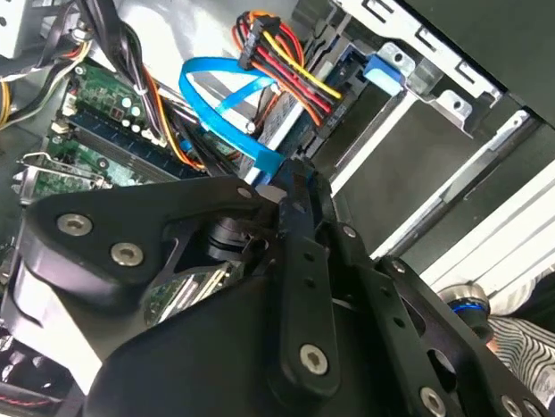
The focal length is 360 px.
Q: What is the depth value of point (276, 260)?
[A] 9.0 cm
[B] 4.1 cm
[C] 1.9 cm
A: [A]
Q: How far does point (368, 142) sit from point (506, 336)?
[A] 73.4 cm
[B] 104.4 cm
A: [A]
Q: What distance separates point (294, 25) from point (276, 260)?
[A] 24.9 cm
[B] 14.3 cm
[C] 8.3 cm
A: [A]
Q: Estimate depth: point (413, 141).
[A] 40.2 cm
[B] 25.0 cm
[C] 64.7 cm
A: [B]
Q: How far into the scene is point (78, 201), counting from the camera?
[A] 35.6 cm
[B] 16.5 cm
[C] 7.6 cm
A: [C]
